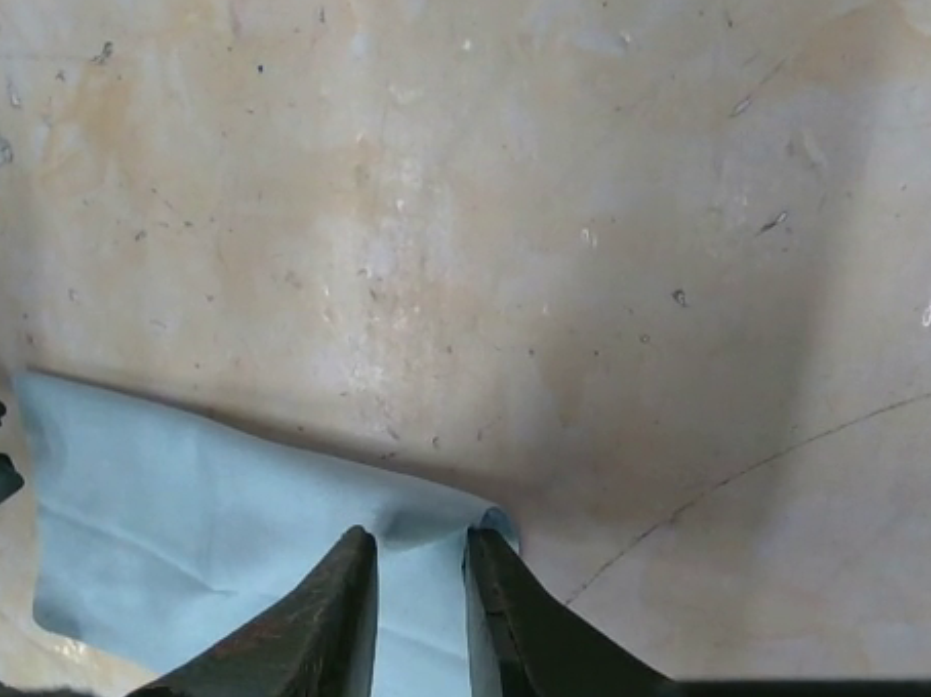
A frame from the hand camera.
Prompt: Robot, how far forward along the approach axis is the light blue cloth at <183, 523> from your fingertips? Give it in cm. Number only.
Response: 2.7

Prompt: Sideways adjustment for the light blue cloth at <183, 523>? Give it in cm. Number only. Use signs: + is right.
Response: -5.9

